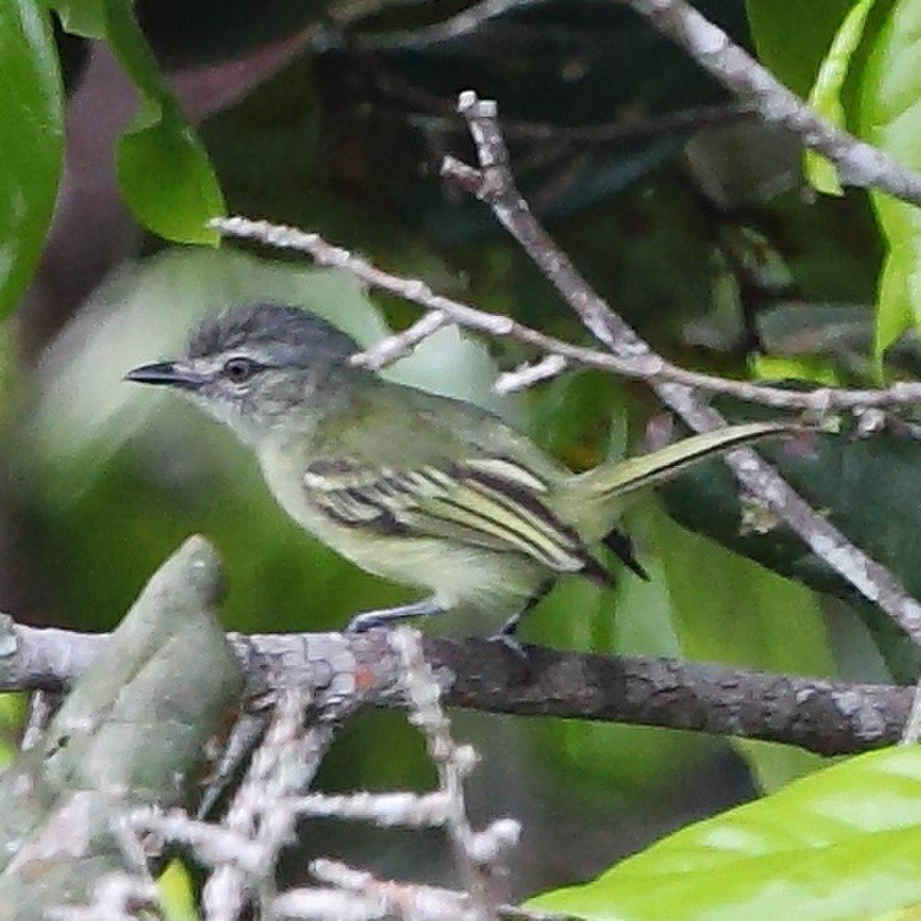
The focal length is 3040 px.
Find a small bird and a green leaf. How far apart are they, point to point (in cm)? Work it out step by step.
Small bird: pixel (411, 470), depth ≈ 49.1 cm
Green leaf: pixel (744, 628), depth ≈ 46.5 cm
Gap across the image ≈ 5.7 cm
Depth gap = 49.1 − 46.5 = 2.6 cm
Total distance = √(gap across the image² + depth gap²) = √(5.7² + 2.6²) = 6.3 cm
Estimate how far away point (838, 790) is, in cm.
31.2
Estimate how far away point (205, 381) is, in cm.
52.9
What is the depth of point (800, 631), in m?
0.468
